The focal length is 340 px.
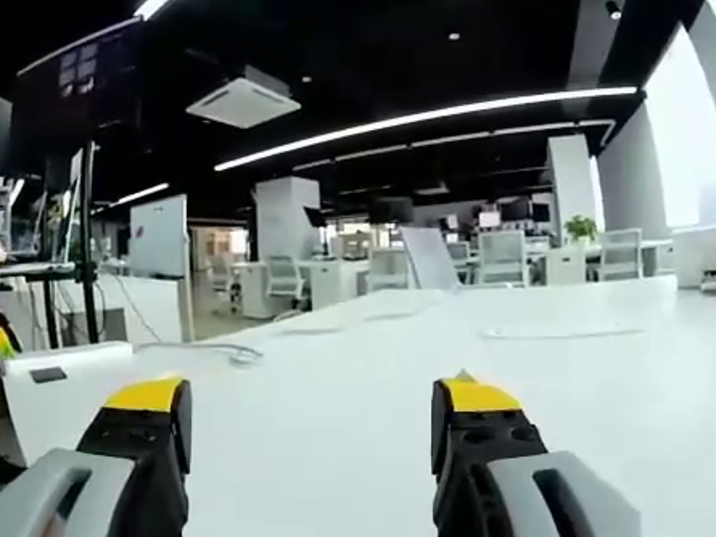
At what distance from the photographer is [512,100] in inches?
137.65

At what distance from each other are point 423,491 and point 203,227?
5247 mm

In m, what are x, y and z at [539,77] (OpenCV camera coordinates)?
(2.253, -2.132, 3.130)

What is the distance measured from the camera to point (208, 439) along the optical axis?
246 millimetres

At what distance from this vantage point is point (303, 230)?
502.0cm

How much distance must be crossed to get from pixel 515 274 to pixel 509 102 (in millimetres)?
2203

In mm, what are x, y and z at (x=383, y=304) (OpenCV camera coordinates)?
(73, 102, 949)

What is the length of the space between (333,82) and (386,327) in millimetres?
3350

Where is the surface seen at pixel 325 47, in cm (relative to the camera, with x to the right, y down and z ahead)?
(-23.8, -200.3, 260.4)

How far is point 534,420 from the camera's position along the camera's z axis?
255 mm

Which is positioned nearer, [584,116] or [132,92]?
[132,92]

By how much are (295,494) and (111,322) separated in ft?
6.22

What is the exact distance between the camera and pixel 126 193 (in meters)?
4.17

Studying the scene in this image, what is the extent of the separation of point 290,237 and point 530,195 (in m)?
4.09

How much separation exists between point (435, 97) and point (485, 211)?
2.26 meters

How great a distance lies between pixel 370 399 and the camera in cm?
34.6

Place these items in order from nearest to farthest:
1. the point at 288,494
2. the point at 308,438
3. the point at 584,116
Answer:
the point at 288,494
the point at 308,438
the point at 584,116

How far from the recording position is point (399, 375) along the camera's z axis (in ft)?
1.36

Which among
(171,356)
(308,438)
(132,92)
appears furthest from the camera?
(132,92)

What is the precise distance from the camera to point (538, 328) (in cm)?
55.7

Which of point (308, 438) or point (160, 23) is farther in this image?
point (160, 23)

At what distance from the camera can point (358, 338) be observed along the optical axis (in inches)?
23.97

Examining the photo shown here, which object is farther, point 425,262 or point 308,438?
point 425,262
